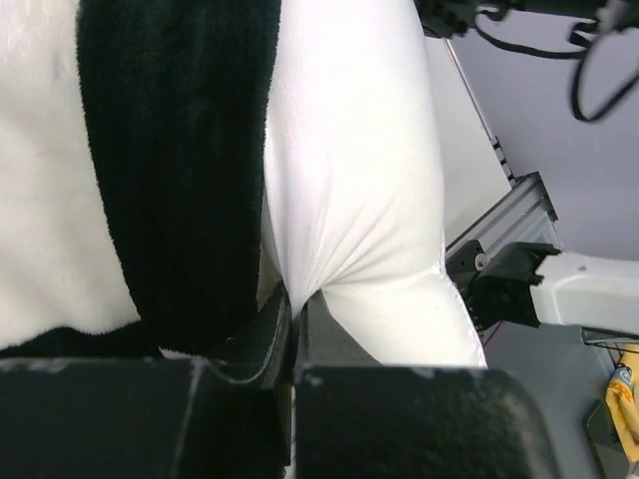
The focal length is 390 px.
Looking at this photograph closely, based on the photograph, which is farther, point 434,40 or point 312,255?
point 434,40

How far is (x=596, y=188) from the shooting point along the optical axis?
2.000 ft

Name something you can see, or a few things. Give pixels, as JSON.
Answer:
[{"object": "pillowcase", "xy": [170, 170]}]

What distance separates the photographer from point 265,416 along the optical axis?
0.175 feet

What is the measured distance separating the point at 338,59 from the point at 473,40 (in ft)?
1.987

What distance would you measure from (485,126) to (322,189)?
2.065 ft

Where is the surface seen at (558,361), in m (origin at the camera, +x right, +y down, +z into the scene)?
(0.396, 0.193, 0.637)

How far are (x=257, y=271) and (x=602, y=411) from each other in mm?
800

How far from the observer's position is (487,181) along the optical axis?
60.9 cm

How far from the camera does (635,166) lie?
1.829ft

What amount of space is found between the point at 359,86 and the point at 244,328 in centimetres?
10.0

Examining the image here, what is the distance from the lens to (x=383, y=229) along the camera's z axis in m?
0.145

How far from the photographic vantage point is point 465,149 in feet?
1.940

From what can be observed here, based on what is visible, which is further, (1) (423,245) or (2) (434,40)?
(2) (434,40)

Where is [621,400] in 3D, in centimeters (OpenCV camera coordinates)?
(53.8, 27.7, 68.6)

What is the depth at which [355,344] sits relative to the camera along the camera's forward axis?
87 mm

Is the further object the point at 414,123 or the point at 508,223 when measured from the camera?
the point at 508,223

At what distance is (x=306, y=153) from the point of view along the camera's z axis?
0.136 meters
